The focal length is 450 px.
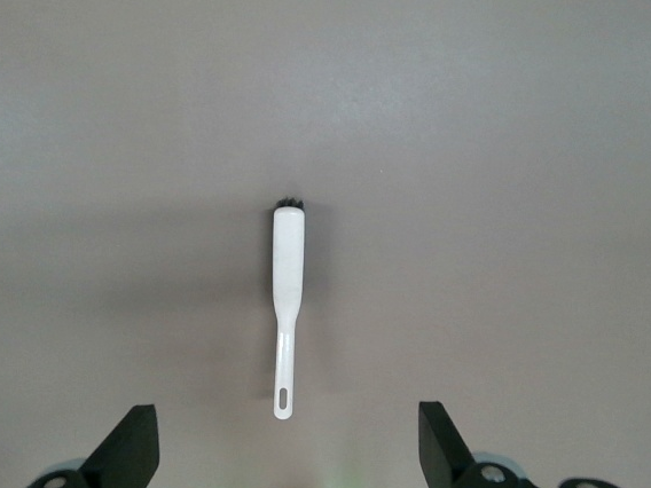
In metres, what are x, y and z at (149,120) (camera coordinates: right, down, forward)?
(-0.225, -0.158, 0.563)

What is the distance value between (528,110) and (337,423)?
0.52 meters

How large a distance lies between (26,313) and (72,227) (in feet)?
0.48

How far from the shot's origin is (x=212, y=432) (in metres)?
0.67

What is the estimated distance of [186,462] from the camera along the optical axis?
67.6cm

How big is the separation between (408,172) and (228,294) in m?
0.30

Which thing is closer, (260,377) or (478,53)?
(478,53)

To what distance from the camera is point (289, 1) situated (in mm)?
541

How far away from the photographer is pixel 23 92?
1.795ft

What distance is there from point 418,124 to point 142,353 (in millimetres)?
501

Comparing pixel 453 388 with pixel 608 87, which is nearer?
pixel 608 87

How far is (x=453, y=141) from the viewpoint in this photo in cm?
59.1

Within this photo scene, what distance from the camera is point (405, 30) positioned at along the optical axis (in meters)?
0.56

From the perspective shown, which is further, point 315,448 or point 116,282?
point 315,448

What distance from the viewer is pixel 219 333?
63.4 cm

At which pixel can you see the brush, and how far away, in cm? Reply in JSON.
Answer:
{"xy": [284, 282], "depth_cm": 57.3}

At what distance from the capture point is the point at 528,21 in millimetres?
562

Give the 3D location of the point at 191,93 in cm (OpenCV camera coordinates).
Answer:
(-16.9, -19.1, 55.9)
